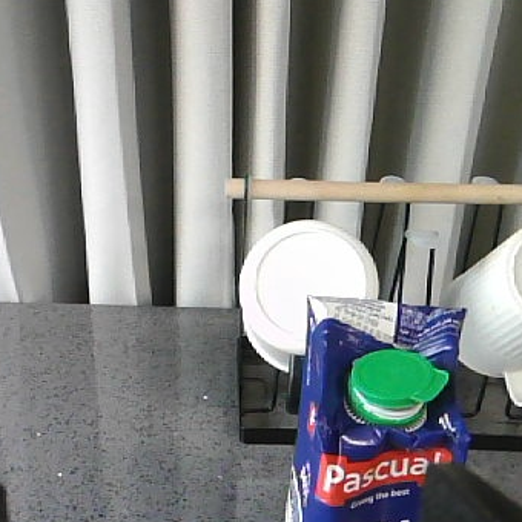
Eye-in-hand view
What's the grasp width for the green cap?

roughly 3.0 centimetres

